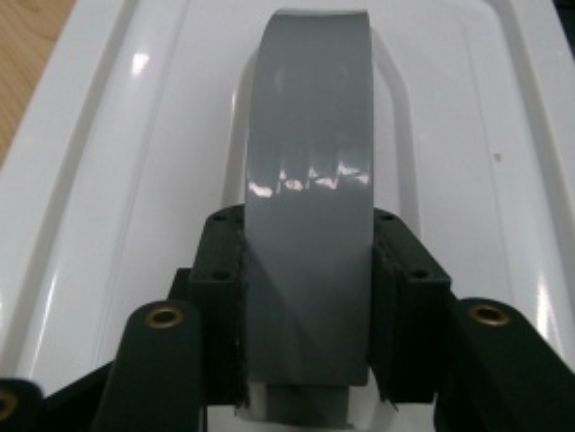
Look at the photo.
[INFO] excess range of the spot at 5,65 relative to the spot at 175,349 (cm): 22
[INFO] straight-line distance the spot at 175,349 to the spot at 5,65 (cm): 30
[INFO] range to the spot at 281,225 (cm): 10
[INFO] the spot at 324,219 z distance from camera (cm): 10
[INFO] the spot at 472,339 camera distance (cm): 7
[INFO] camera range to the spot at 432,331 (cm): 8
